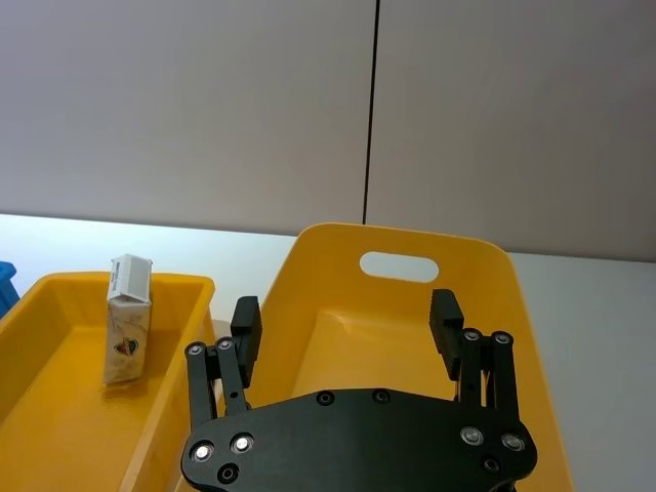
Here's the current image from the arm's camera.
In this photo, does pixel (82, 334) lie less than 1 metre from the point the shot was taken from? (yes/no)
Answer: yes
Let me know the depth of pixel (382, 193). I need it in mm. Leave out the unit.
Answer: 545
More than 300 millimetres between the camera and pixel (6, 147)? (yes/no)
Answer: yes
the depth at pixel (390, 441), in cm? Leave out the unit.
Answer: 10.8
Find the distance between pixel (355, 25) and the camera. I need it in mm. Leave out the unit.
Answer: 418
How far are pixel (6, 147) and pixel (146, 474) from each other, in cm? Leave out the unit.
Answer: 53.1
